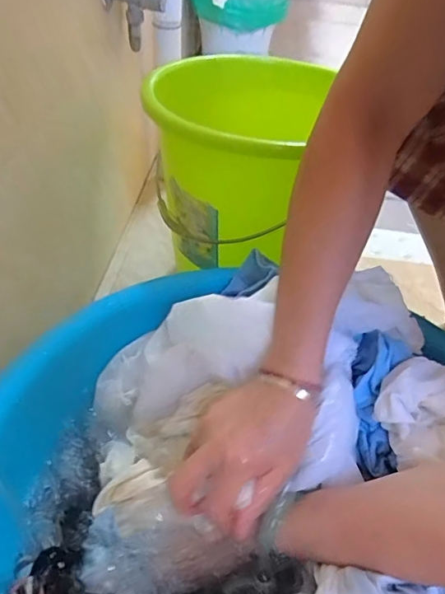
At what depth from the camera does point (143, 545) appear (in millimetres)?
364

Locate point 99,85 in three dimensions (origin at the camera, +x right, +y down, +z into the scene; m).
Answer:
(-0.178, -0.306, 0.719)

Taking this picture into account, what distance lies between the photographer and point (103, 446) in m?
0.450

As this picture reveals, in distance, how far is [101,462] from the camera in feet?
1.390

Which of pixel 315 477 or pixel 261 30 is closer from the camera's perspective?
pixel 315 477

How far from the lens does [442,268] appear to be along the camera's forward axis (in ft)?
1.746

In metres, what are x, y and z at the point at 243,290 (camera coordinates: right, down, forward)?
(0.023, -0.006, 0.511)

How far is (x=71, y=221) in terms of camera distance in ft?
2.123

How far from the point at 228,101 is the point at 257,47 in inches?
30.40

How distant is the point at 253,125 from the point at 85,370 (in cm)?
44.4

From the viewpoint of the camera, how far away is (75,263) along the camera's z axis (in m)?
0.657

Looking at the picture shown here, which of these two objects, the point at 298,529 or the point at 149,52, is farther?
the point at 149,52

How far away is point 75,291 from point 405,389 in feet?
1.517

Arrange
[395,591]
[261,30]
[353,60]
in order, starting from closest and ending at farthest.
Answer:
[395,591]
[353,60]
[261,30]

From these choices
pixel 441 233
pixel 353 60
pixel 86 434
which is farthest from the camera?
pixel 441 233

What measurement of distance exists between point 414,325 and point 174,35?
0.692 m

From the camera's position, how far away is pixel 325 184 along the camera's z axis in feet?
1.173

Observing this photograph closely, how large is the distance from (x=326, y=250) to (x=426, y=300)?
1.654 feet

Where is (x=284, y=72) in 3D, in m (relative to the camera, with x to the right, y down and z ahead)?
(0.093, -0.332, 0.719)

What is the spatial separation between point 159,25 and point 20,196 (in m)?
0.502

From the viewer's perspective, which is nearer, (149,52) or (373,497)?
(373,497)

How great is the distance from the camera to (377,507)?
12.19 inches

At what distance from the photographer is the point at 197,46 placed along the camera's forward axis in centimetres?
149.3
